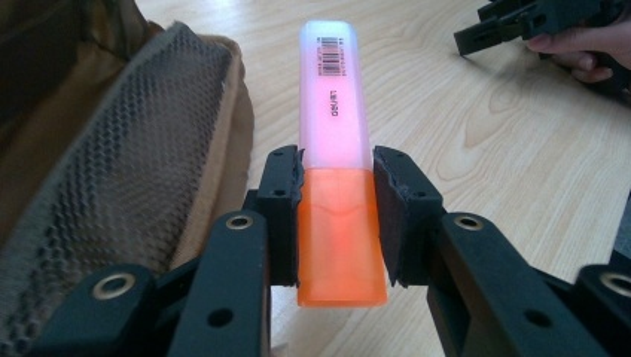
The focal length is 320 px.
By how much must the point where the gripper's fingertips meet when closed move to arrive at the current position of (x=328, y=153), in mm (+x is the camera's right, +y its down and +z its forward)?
(-1, -4, 1)

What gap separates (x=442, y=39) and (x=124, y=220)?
1.121ft

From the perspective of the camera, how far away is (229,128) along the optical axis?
169mm

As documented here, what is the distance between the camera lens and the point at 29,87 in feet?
0.546

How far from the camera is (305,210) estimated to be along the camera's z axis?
0.322ft

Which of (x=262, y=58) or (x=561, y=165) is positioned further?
(x=262, y=58)

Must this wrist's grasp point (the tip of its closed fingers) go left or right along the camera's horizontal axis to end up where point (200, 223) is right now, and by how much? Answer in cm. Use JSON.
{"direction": "left", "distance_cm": 5.1}

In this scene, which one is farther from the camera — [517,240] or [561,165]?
[561,165]

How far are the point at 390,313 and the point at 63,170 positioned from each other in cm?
15.3

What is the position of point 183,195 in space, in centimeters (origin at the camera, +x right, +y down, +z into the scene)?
(-5.6, 0.7, 13.8)

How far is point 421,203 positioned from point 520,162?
0.194m

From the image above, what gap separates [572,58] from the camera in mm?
301

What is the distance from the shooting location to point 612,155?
247mm

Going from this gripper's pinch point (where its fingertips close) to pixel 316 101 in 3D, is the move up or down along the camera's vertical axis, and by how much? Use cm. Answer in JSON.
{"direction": "up", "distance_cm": 2.5}

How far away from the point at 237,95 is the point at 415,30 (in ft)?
0.810

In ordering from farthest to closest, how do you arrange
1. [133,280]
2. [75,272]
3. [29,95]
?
1. [29,95]
2. [75,272]
3. [133,280]

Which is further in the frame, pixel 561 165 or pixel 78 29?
pixel 561 165

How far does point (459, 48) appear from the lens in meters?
0.313

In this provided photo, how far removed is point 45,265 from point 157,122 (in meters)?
0.074

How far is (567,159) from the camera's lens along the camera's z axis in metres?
0.237

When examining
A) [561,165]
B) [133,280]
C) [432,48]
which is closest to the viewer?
[133,280]

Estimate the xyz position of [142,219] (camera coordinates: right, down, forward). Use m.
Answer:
(-0.066, 0.015, 0.122)

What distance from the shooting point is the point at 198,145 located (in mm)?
157

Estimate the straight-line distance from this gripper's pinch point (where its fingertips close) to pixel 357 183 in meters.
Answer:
0.012

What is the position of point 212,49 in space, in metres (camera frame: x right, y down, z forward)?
(-0.063, -0.079, 0.197)

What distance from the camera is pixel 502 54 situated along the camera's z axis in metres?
0.332
